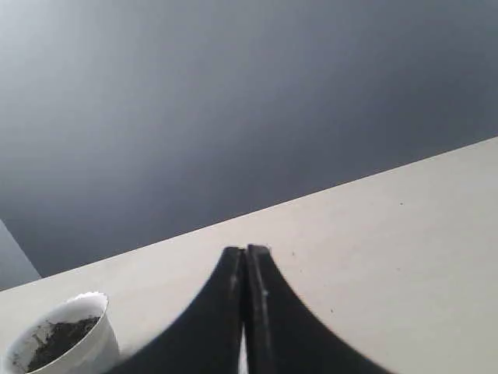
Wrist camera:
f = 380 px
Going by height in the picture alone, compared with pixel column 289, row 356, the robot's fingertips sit higher.
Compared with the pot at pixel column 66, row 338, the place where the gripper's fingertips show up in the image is higher.
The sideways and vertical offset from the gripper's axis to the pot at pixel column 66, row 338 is 21.4 cm to the left and 27.7 cm down.
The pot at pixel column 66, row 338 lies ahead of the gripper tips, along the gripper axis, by 26.7 cm.
